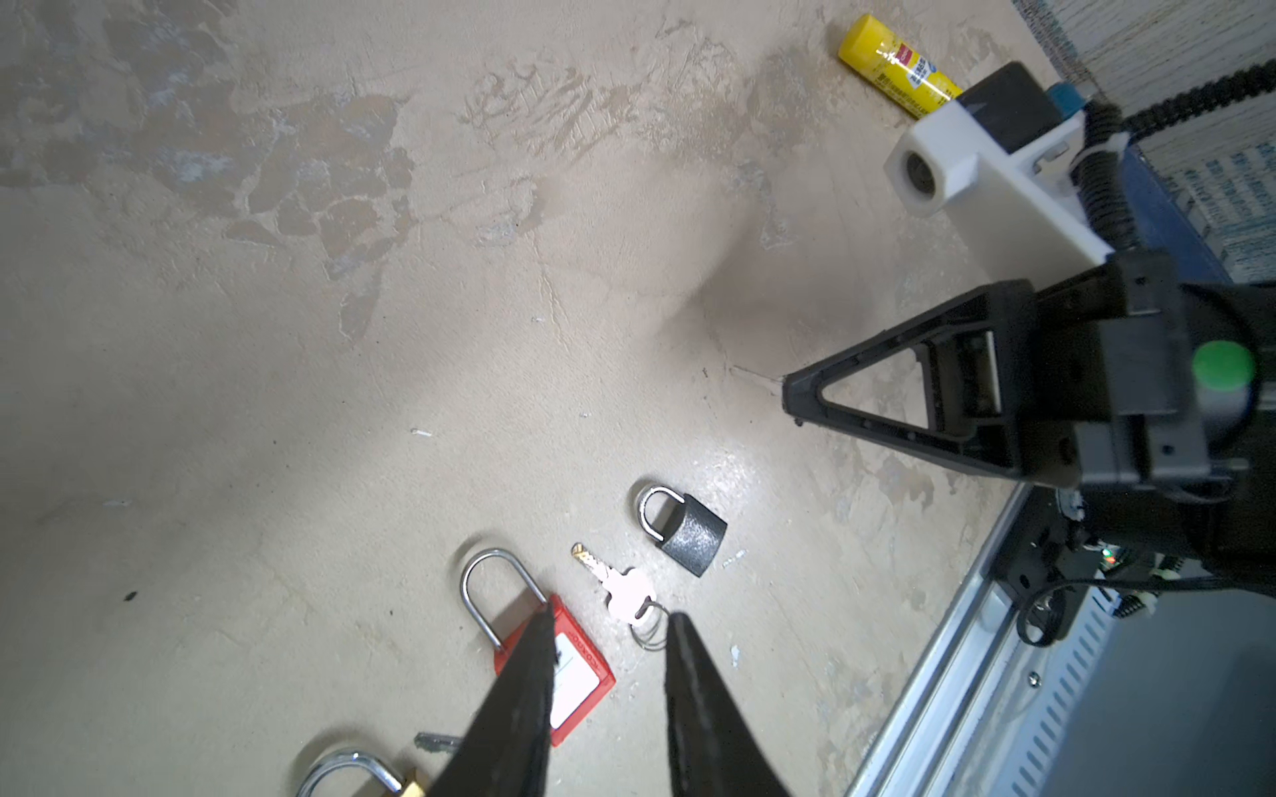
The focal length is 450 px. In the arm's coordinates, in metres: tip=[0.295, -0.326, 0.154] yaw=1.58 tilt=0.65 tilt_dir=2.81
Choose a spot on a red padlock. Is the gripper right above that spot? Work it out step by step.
Red padlock: pixel (582, 673)
Spot straight below the gripper: (539, 531)
Offset right in the image ≈ 0.019 m
Offset up in the image ≈ -0.059 m
Image right, in the arm's axes = (cos(yaw), sin(yaw)) = (cos(1.58), sin(1.58)) = (-0.009, 1.000)
Image up, in the arm's axes = (-sin(yaw), cos(yaw)) = (-1.000, -0.009)
Move = offset right × image right + offset up × image up = 0.019 × (-0.009, 1.000) + (-0.059) × (-1.000, -0.009) = (0.059, 0.020) m
Target = tip + move = (0.295, -0.326) + (0.059, 0.020) = (0.354, -0.306) m
Length of the move = √(0.059² + 0.020²) = 0.062 m
Lined up (within 0.02 m)? 0.062 ≥ 0.02, so no
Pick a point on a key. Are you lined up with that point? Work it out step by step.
Key: pixel (631, 588)
Spot straight below the gripper: (539, 531)
Offset right in the image ≈ 0.050 m
Offset up in the image ≈ -0.029 m
Image right, in the arm's axes = (cos(yaw), sin(yaw)) = (cos(1.58), sin(1.58)) = (-0.009, 1.000)
Image up, in the arm's axes = (-sin(yaw), cos(yaw)) = (-1.000, -0.009)
Move = offset right × image right + offset up × image up = 0.050 × (-0.009, 1.000) + (-0.029) × (-1.000, -0.009) = (0.029, 0.050) m
Target = tip + move = (0.295, -0.326) + (0.029, 0.050) = (0.324, -0.276) m
Length of the move = √(0.029² + 0.050²) = 0.058 m
Lined up (within 0.02 m)? 0.058 ≥ 0.02, so no
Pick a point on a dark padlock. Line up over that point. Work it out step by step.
Dark padlock: pixel (698, 529)
Spot straight below the gripper: (539, 531)
Offset right in the image ≈ 0.084 m
Offset up in the image ≈ -0.002 m
Image right, in the arm's axes = (cos(yaw), sin(yaw)) = (cos(1.58), sin(1.58)) = (-0.009, 1.000)
Image up, in the arm's axes = (-sin(yaw), cos(yaw)) = (-1.000, -0.009)
Move = offset right × image right + offset up × image up = 0.084 × (-0.009, 1.000) + (-0.002) × (-1.000, -0.009) = (0.001, 0.084) m
Target = tip + move = (0.295, -0.326) + (0.001, 0.084) = (0.296, -0.242) m
Length of the move = √(0.001² + 0.084²) = 0.084 m
Lined up to begin with (within 0.02 m)? 0.084 ≥ 0.02, so no
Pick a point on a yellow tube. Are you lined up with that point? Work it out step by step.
Yellow tube: pixel (874, 51)
Spot straight below the gripper: (539, 531)
Offset right in the image ≈ 0.213 m
Offset up in the image ≈ 0.282 m
Image right, in the arm's axes = (cos(yaw), sin(yaw)) = (cos(1.58), sin(1.58)) = (-0.009, 1.000)
Image up, in the arm's axes = (-sin(yaw), cos(yaw)) = (-1.000, -0.009)
Move = offset right × image right + offset up × image up = 0.213 × (-0.009, 1.000) + 0.282 × (-1.000, -0.009) = (-0.284, 0.210) m
Target = tip + move = (0.295, -0.326) + (-0.284, 0.210) = (0.011, -0.116) m
Length of the move = √((-0.284)² + 0.210²) = 0.353 m
Lined up (within 0.02 m)? 0.353 ≥ 0.02, so no
